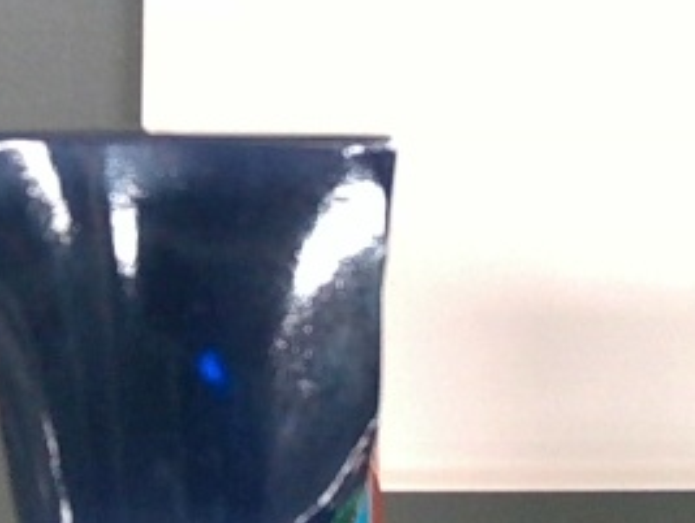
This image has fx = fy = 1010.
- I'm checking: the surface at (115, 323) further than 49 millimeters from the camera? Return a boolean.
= true
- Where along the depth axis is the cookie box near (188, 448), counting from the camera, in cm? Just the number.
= 9.3
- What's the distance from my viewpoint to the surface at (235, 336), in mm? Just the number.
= 92
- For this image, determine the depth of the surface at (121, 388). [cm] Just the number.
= 9.2
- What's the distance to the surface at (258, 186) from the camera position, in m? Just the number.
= 0.090
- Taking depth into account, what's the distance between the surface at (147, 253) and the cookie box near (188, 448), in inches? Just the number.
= 0.7
